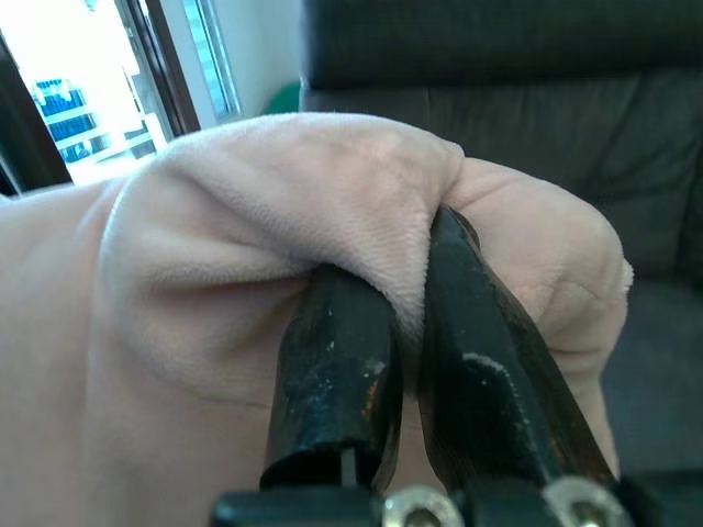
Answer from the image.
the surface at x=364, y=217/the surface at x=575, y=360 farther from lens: The surface at x=575, y=360
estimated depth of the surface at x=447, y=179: 3.6in
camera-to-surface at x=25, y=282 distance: 4.6in
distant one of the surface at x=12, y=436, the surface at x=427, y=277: The surface at x=12, y=436
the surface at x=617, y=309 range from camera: 3.8in
